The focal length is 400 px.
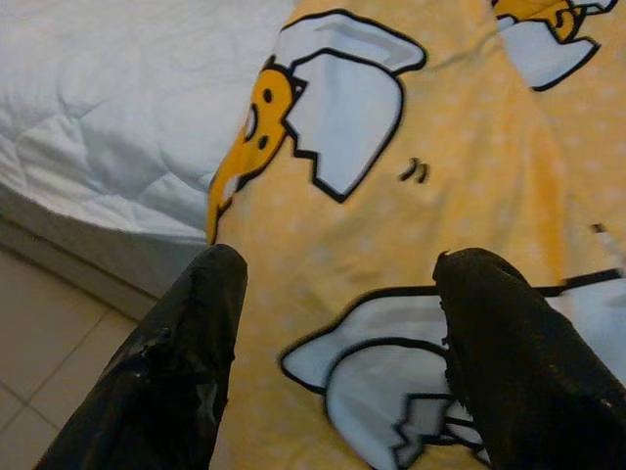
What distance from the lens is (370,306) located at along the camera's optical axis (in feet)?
0.86

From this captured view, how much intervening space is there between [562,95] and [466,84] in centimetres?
8.4

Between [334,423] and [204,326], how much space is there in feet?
0.85

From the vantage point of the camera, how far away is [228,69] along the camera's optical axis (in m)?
0.42

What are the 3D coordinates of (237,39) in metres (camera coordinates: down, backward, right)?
(-0.223, -0.456, -0.087)

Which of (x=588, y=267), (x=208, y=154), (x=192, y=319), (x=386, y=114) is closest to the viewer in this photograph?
(x=192, y=319)

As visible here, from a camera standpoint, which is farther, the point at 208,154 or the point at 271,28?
the point at 271,28

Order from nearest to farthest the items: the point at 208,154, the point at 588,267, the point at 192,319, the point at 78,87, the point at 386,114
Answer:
1. the point at 192,319
2. the point at 588,267
3. the point at 386,114
4. the point at 208,154
5. the point at 78,87

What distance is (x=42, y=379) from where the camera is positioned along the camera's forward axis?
871 mm

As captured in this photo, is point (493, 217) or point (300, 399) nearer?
point (493, 217)

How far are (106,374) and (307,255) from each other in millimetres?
212

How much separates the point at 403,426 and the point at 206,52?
423 millimetres

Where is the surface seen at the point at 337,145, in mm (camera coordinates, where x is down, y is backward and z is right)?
(-61, -278, 18)

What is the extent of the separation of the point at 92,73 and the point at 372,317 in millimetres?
428

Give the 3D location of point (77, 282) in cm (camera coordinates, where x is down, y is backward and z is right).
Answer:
(11.3, -91.1, -54.0)

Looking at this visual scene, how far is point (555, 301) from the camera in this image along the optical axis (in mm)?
225

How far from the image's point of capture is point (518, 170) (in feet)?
0.86

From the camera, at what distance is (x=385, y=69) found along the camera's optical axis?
30.1 cm

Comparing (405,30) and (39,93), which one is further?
(39,93)

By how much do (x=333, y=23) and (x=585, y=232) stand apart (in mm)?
235

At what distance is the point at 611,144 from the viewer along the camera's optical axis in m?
0.28

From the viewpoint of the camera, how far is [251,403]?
32.5 centimetres

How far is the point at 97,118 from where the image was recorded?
1.396 ft
